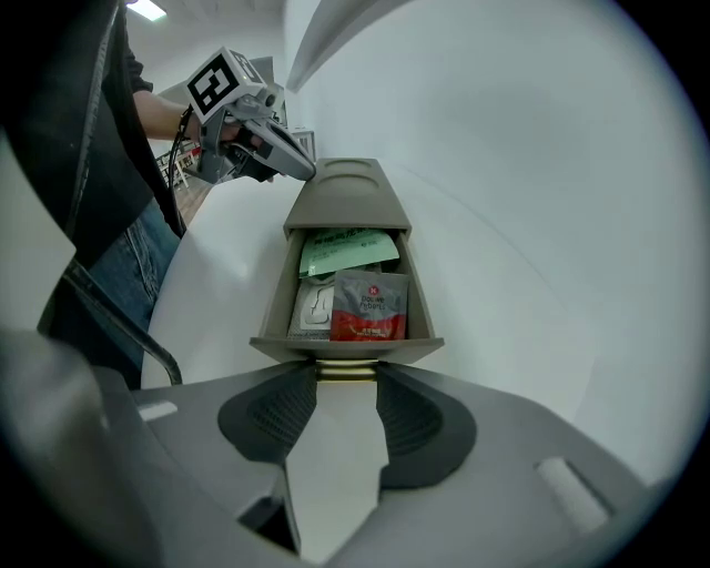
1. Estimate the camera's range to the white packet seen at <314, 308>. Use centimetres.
13.6 centimetres
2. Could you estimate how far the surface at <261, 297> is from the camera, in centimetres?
17.9 centimetres
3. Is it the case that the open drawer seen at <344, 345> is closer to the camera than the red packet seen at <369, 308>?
yes
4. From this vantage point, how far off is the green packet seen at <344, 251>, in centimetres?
14.5 centimetres
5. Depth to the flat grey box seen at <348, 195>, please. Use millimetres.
180 millimetres
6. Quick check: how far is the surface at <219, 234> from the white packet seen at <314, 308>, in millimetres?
265 millimetres
